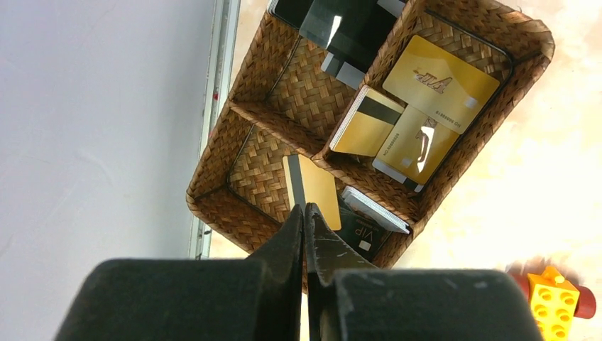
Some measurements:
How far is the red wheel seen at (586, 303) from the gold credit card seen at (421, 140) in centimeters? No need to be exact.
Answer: 20
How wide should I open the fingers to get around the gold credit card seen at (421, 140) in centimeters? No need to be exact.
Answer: 5
